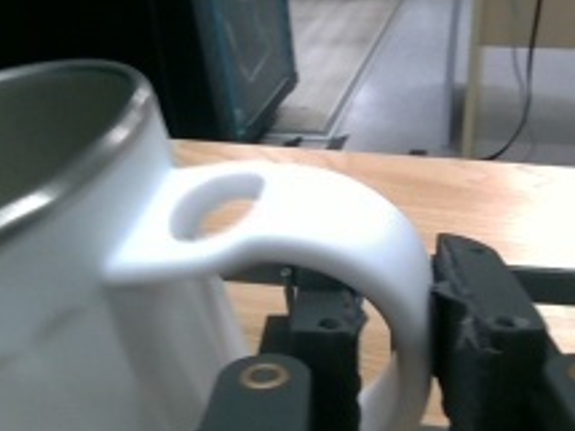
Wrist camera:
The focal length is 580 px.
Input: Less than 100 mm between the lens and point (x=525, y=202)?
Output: No.
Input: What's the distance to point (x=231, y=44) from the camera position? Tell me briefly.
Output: The depth is 1560 mm.
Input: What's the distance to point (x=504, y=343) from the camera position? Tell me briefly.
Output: Roughly 70 mm.
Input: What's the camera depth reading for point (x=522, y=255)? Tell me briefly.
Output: 287 mm or so.
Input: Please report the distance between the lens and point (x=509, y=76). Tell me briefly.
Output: About 1968 mm.
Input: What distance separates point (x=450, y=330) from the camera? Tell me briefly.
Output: I'd estimate 84 mm.
